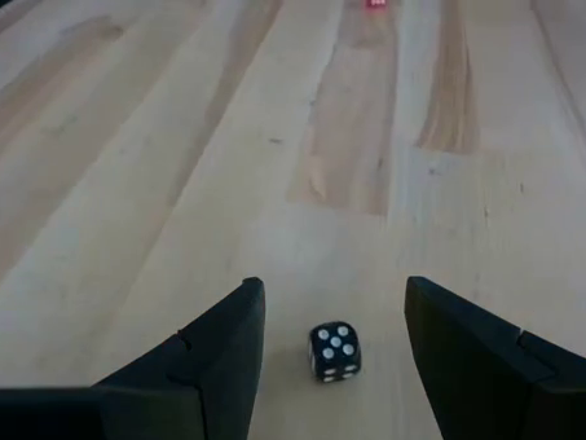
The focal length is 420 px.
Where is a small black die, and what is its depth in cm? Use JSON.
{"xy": [334, 350], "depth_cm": 12.4}
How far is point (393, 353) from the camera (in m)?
0.136
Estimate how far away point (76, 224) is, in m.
0.166
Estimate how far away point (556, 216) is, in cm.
17.7
